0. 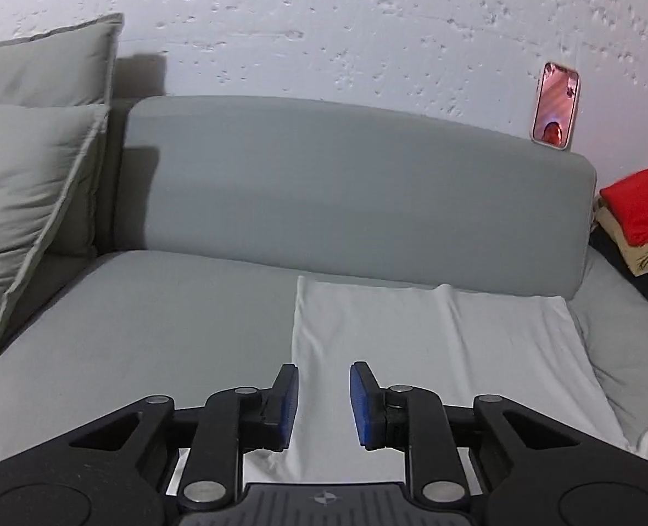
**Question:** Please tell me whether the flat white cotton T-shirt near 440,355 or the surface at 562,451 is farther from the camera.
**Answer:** flat white cotton T-shirt near 440,355

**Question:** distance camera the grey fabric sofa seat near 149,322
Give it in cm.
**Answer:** 49.0

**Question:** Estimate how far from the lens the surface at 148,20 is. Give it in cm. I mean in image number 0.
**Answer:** 64.5

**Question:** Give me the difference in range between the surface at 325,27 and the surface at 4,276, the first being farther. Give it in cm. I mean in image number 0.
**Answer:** 19.5

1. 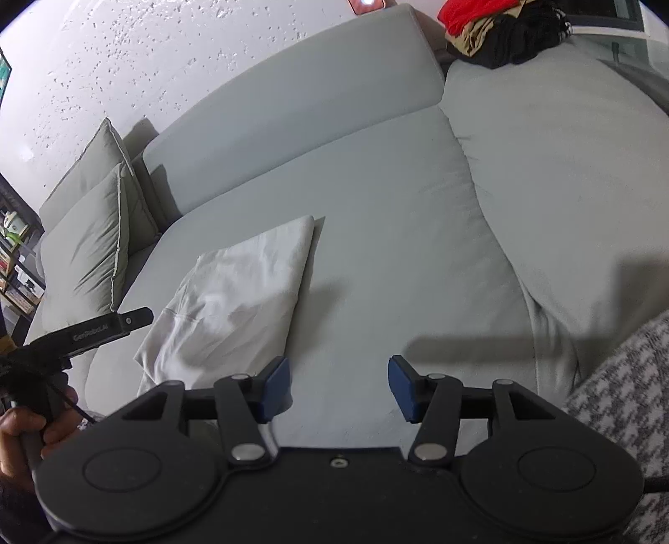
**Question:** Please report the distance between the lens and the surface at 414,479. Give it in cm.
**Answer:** 4.9

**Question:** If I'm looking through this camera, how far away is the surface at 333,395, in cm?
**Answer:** 24.4

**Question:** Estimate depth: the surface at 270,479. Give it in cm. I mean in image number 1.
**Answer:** 4.9

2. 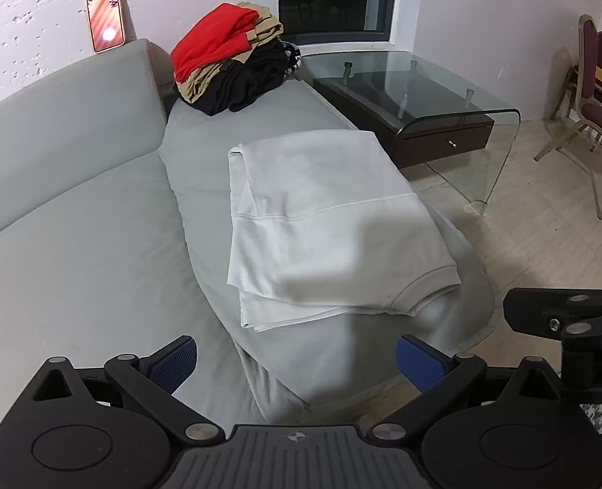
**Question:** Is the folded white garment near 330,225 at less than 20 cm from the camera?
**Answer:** no

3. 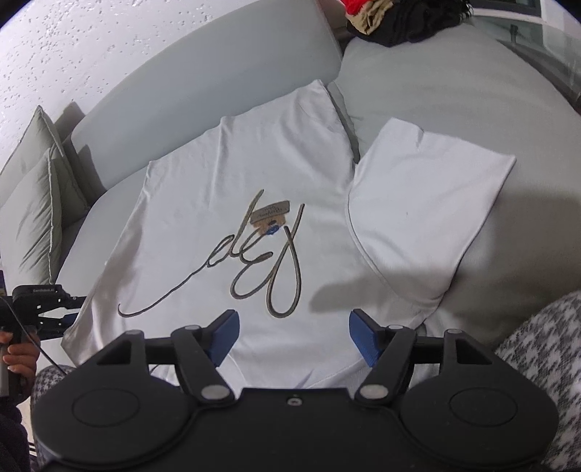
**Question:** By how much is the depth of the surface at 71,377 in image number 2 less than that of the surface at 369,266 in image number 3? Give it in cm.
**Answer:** 15.0

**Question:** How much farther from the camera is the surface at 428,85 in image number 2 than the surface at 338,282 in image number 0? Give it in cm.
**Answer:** 10.0

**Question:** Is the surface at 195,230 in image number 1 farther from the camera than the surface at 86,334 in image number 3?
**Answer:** yes

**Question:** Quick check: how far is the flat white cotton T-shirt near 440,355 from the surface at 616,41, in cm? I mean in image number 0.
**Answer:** 67.6

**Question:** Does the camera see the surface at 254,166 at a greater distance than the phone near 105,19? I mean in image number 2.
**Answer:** no

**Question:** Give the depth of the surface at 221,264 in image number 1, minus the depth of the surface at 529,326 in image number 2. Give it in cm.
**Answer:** 34.4

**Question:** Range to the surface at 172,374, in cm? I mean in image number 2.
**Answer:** 10.0

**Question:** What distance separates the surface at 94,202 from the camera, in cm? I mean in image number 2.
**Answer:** 48.5

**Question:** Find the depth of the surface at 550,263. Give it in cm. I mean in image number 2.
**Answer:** 81.0

